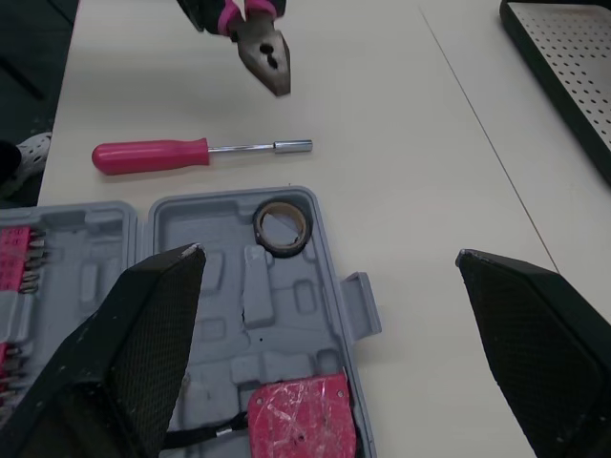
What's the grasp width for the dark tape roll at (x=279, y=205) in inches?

1.7

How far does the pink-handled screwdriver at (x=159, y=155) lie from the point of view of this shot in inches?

11.3

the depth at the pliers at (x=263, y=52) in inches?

8.9

